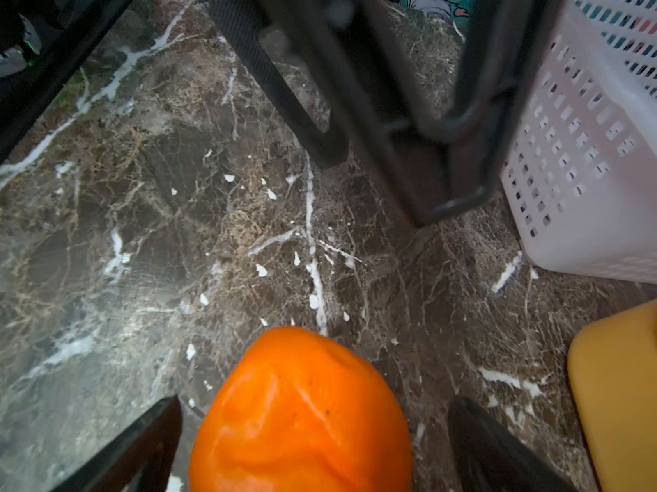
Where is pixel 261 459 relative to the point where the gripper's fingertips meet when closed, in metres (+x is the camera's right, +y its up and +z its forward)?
(-0.014, -0.003, -0.018)

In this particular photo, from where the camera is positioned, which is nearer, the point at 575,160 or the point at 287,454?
the point at 287,454

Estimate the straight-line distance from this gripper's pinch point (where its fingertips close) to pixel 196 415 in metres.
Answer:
0.068

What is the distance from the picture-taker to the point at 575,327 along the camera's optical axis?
196 millimetres

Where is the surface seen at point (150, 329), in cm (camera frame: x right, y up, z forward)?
(-9.2, -4.0, 13.6)

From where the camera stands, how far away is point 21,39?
0.580ft

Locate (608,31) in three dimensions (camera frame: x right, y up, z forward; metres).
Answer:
(0.252, 0.182, 0.271)

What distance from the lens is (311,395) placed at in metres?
0.083

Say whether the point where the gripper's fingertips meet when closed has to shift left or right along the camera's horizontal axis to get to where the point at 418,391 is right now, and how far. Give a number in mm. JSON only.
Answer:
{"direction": "right", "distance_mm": 54}

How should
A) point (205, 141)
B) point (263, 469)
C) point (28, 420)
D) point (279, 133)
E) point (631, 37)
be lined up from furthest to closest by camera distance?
point (631, 37) → point (279, 133) → point (205, 141) → point (28, 420) → point (263, 469)

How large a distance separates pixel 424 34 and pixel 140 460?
43.8cm

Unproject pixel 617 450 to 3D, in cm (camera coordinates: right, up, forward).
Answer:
(14.0, -9.3, 14.0)

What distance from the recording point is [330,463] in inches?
2.96

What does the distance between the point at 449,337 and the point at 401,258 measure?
0.054 metres

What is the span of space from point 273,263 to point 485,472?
128mm

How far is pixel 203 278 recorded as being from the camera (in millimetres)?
154

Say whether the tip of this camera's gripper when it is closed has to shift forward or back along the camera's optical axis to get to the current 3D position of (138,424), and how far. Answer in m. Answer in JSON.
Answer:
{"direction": "back", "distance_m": 0.021}

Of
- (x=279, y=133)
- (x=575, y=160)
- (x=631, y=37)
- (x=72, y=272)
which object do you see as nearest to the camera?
(x=72, y=272)

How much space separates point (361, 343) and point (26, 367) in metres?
0.162

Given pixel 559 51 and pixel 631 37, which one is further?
pixel 631 37

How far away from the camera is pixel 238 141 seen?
20.7cm

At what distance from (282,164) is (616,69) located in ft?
0.592

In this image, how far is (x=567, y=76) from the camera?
164mm

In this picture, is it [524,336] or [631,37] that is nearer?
[524,336]

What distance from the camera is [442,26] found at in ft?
1.210

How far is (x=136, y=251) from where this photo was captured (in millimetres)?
152

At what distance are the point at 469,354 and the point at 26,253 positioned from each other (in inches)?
10.04
